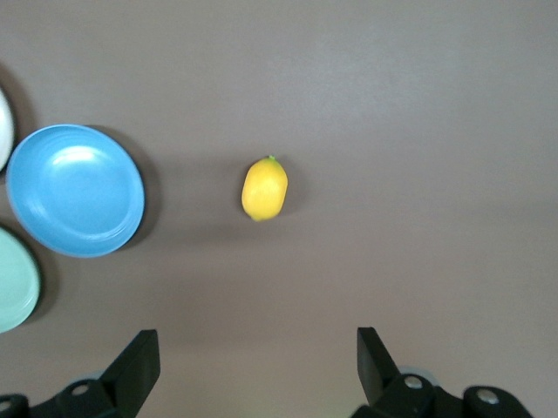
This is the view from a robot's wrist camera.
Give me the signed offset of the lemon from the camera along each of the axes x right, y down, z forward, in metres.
-0.022, -0.026, 0.451
